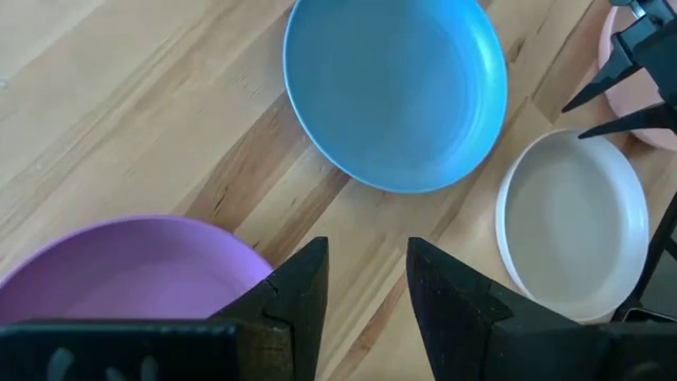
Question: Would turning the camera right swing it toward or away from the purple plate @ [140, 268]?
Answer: away from

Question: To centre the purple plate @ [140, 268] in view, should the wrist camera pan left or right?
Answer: left

